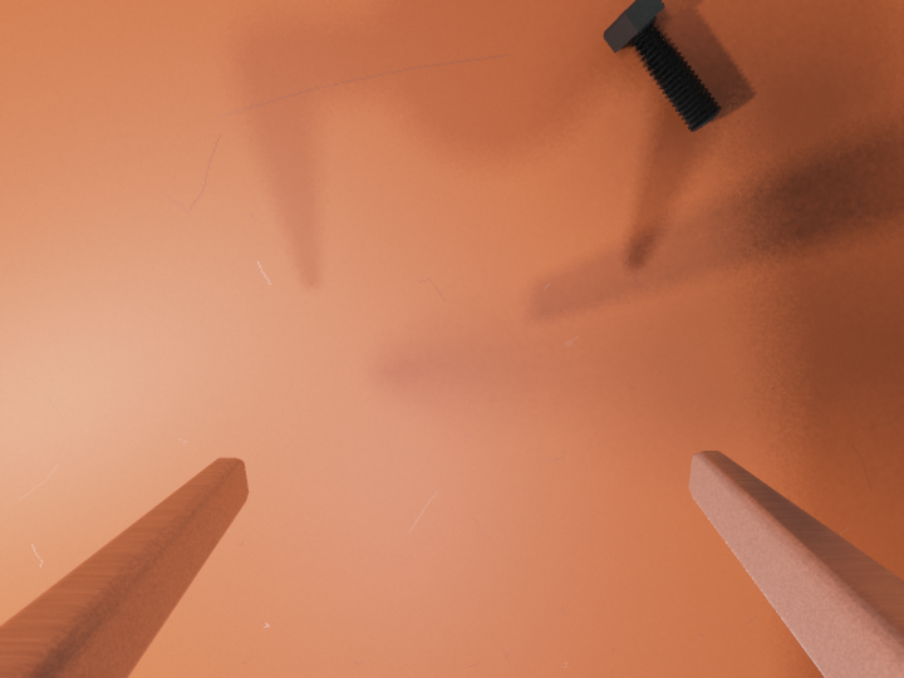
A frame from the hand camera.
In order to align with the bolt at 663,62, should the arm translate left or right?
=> Right.
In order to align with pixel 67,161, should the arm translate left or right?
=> Left.
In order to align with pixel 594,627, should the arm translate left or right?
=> Right.
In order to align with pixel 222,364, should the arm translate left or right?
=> Left.
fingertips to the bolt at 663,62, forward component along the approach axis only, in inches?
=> 2.4 inches.
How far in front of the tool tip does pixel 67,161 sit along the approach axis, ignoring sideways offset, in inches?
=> 2.5 inches.
